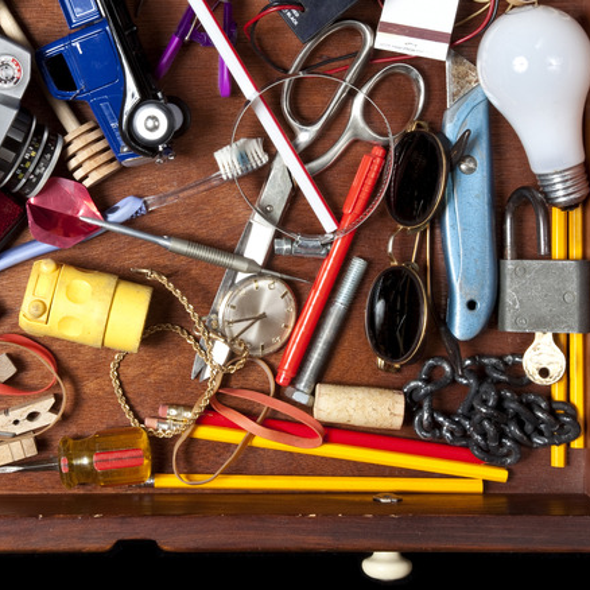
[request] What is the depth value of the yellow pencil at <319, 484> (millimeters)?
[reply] 614 mm
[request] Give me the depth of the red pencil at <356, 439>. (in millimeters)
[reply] 616 mm
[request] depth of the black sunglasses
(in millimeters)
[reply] 600 mm
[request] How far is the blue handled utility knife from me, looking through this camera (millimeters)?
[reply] 600 mm
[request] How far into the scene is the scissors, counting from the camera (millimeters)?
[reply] 609 mm
